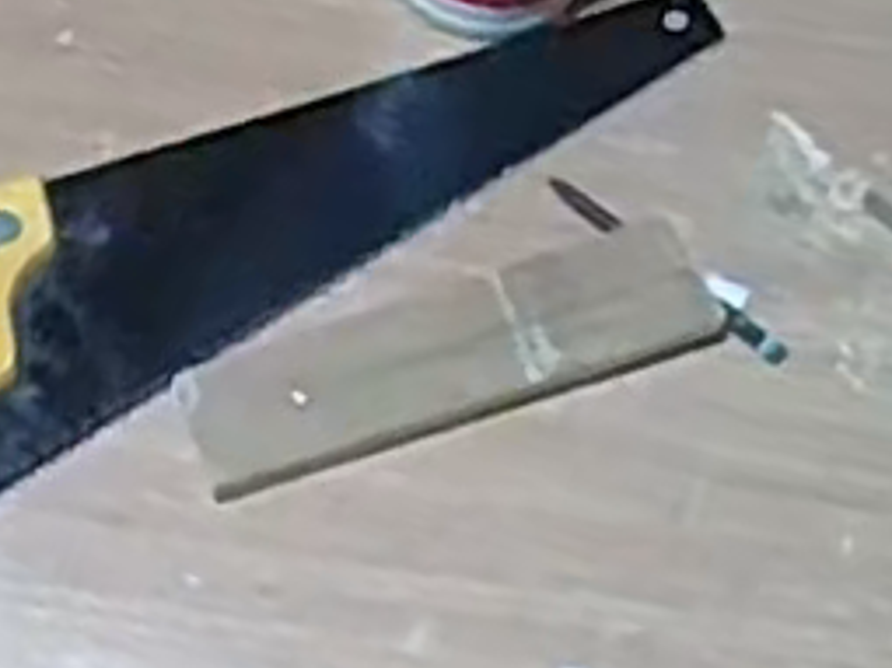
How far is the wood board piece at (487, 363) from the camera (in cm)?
69.8
